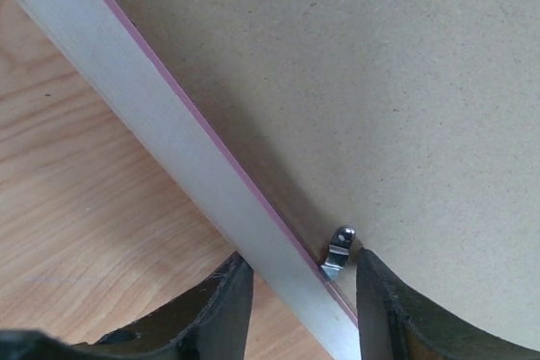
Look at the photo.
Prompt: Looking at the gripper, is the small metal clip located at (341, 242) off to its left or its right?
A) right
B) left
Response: A

